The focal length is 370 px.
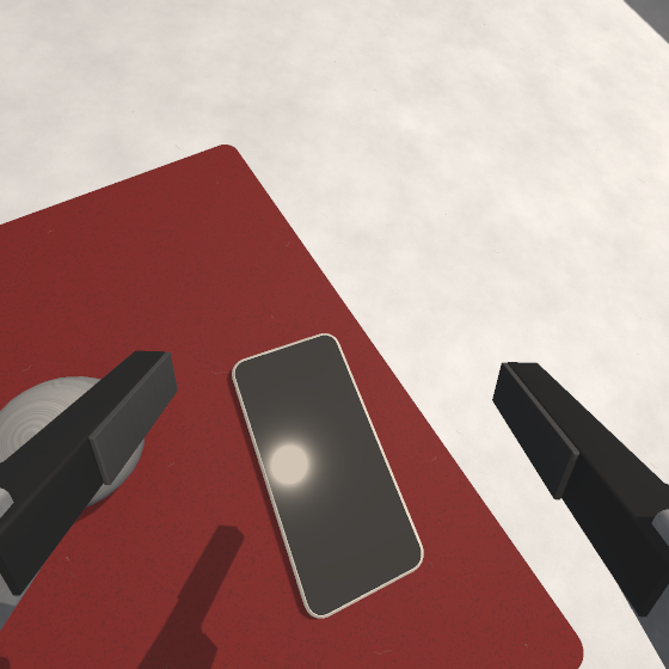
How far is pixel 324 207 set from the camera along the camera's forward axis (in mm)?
301

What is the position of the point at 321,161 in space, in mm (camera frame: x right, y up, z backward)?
(-11, 148, -317)

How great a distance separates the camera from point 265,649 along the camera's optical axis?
0.199 m

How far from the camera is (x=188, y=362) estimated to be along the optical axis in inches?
9.60

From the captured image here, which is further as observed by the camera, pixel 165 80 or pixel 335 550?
pixel 165 80

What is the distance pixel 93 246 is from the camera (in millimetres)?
262

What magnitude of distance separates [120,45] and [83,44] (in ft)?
0.098

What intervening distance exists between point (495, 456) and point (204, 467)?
191mm

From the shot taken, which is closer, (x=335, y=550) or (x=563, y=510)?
(x=335, y=550)

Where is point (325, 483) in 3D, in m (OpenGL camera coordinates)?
(-0.005, -0.090, -0.223)

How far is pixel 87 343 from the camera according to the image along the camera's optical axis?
0.239 meters

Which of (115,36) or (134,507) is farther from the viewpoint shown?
(115,36)

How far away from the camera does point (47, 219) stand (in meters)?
0.264

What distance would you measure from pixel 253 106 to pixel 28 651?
39.7 centimetres

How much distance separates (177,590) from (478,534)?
0.592 feet

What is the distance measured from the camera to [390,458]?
9.49 inches

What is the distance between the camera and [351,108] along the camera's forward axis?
34.3 centimetres
